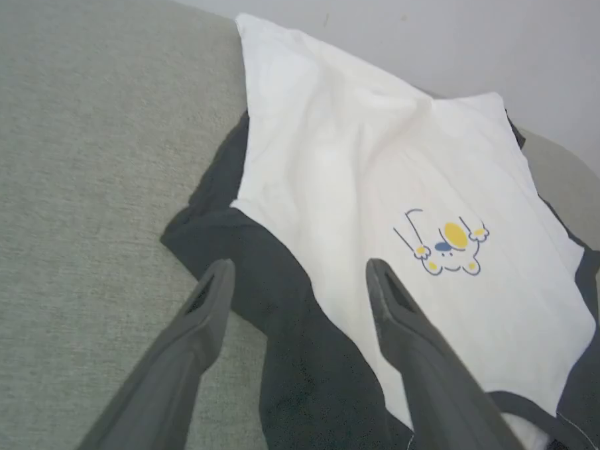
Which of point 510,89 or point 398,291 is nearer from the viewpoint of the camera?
point 398,291

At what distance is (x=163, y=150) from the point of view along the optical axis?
0.21 metres

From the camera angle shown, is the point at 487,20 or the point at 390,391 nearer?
the point at 390,391

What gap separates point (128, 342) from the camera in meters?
0.16

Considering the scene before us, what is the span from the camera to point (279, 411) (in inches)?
6.03

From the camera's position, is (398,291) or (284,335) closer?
(398,291)

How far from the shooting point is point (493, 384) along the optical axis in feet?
0.70

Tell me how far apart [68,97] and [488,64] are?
25.96 inches

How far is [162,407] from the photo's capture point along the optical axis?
0.06 m

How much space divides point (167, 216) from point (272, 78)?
0.494 feet

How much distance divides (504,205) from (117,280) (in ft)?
1.05

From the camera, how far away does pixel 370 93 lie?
33.2cm

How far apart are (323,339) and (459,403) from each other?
113mm

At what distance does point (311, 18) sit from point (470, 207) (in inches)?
15.99

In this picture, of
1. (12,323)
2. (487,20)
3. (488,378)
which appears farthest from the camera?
(487,20)

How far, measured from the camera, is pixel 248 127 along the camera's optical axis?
0.24 meters

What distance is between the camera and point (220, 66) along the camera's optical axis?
30.0cm

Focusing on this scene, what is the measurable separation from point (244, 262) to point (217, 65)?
0.22 meters

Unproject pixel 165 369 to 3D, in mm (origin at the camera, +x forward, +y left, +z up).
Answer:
(66, 27, -29)

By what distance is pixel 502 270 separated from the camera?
260 millimetres

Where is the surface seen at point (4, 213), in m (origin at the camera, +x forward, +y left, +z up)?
(0.164, 0.148, 0.006)

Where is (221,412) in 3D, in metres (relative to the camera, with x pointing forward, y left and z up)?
(0.162, 0.039, -0.092)

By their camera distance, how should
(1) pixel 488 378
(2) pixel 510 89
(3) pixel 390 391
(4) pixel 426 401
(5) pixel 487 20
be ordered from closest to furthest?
(4) pixel 426 401 < (3) pixel 390 391 < (1) pixel 488 378 < (5) pixel 487 20 < (2) pixel 510 89
